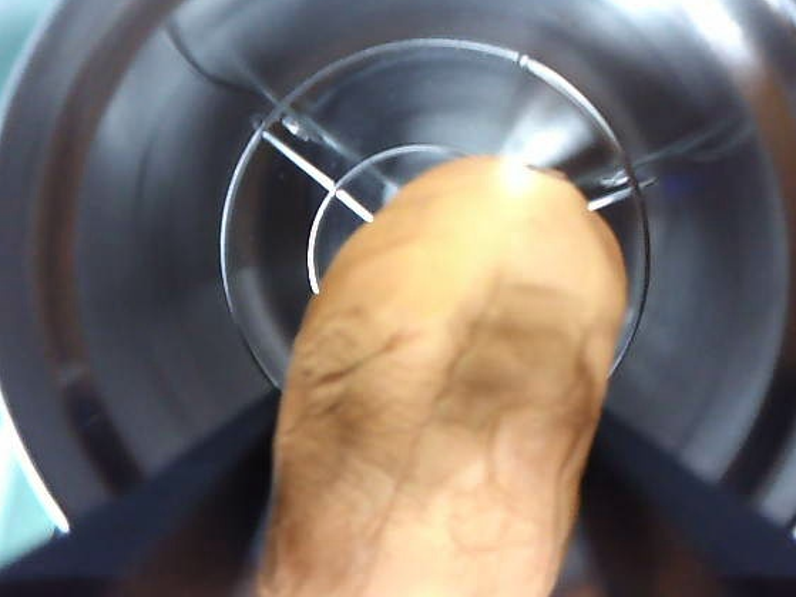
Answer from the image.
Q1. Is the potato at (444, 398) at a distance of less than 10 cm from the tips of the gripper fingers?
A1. yep

